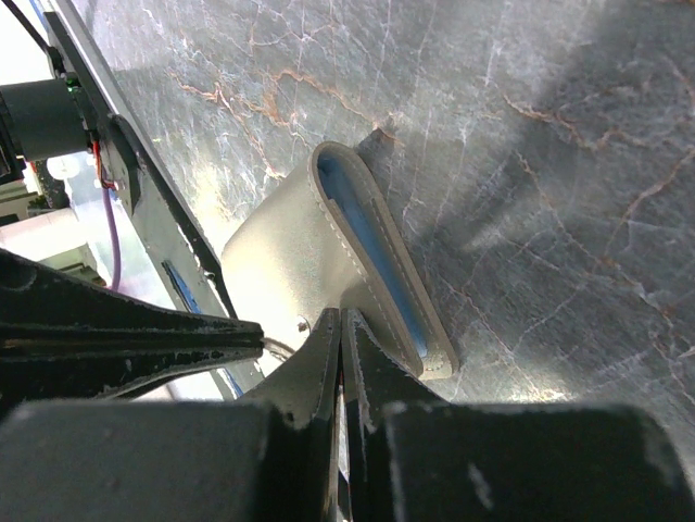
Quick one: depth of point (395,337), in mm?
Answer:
133 millimeters
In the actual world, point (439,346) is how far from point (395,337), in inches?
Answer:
0.5 inches
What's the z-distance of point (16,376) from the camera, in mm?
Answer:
94 millimeters
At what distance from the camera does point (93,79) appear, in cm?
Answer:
38.9 centimeters
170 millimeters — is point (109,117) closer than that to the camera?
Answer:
nope
